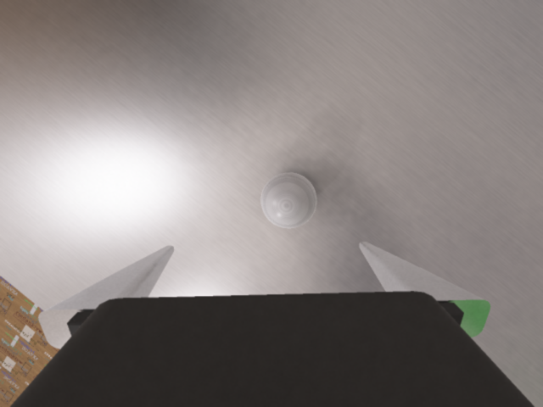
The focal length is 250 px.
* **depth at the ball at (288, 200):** 228 mm
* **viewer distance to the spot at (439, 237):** 268 mm
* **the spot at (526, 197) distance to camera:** 249 mm
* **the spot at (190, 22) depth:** 265 mm
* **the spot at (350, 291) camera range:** 295 mm
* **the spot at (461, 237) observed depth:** 265 mm
